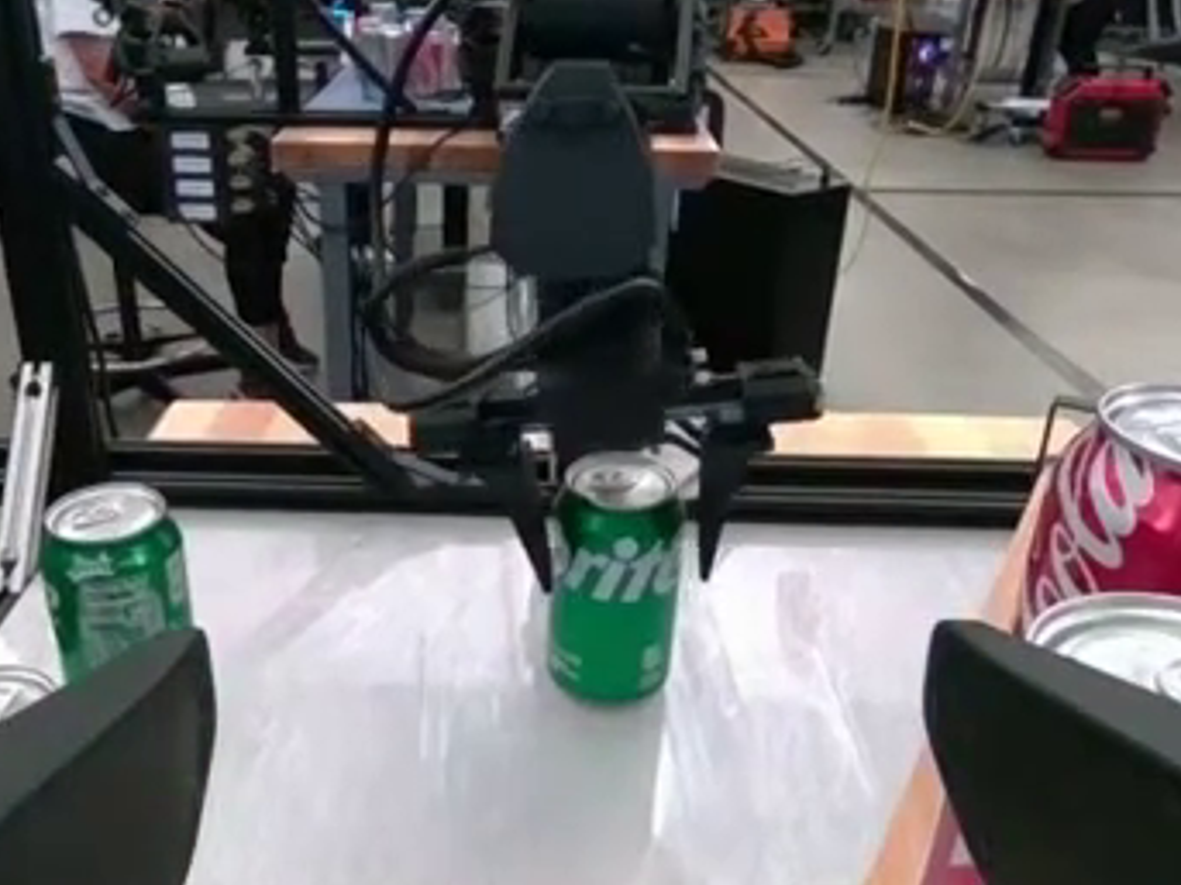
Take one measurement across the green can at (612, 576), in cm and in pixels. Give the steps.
True size ≈ 5.9 cm
Edge pixels: (561, 573), (677, 581)
Size in pixels = √((677 - 561)² + (581 - 573)²) = 116 px
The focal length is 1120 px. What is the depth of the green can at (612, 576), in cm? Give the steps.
Distance = focal length · true size / size in pixels = 1120 · 5.9 / 116 = 57.0 cm
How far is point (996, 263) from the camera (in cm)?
425.9
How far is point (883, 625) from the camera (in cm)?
68.4
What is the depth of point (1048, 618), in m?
0.191
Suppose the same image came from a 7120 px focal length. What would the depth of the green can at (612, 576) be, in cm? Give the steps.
Distance = focal length · true size / size in pixels = 7120 · 5.9 / 116 = 362.1 cm
